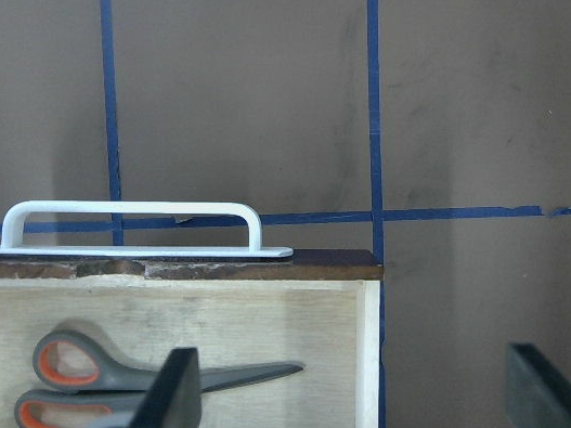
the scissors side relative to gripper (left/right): Left
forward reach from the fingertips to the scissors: 18.0 centimeters
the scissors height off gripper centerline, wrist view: Down 10.9 centimeters
